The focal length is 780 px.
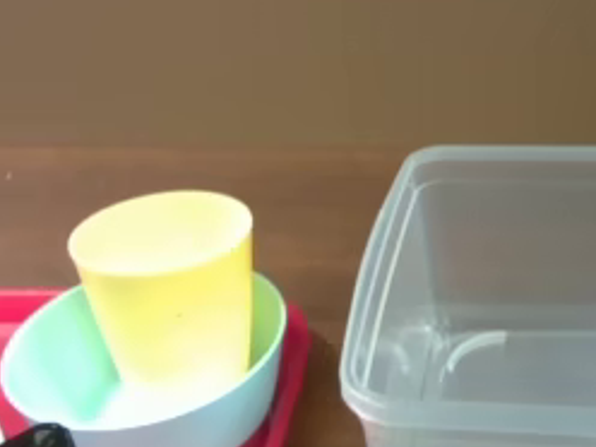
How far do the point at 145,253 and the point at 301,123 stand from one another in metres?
0.31

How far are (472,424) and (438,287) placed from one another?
19.4 cm

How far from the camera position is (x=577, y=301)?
398 mm

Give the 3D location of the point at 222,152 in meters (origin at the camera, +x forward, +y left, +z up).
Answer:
(0.656, 0.058, 0.058)

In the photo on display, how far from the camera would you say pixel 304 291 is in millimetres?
468

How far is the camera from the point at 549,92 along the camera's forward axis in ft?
1.88

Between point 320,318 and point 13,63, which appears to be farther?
point 13,63

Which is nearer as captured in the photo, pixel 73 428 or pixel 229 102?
pixel 73 428

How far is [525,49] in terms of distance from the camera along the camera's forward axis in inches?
22.12

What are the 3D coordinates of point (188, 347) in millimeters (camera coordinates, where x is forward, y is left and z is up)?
(348, 44, -52)

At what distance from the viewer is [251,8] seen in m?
0.60

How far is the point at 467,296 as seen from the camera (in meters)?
0.41

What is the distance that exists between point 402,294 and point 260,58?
1.139 feet

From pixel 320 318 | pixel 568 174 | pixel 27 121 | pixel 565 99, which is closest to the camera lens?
pixel 568 174

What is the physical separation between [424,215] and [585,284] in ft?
0.32

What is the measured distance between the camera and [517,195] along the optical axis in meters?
0.37

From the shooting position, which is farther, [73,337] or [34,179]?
[34,179]

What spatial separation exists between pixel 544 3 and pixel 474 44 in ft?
0.20

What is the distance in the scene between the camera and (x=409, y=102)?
1.995ft

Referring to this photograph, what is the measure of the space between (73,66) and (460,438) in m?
0.53

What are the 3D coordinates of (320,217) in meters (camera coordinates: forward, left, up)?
(0.543, -0.018, 0.004)

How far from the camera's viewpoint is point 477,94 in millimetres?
590

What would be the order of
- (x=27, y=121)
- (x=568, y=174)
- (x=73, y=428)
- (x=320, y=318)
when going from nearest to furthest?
(x=73, y=428), (x=568, y=174), (x=320, y=318), (x=27, y=121)
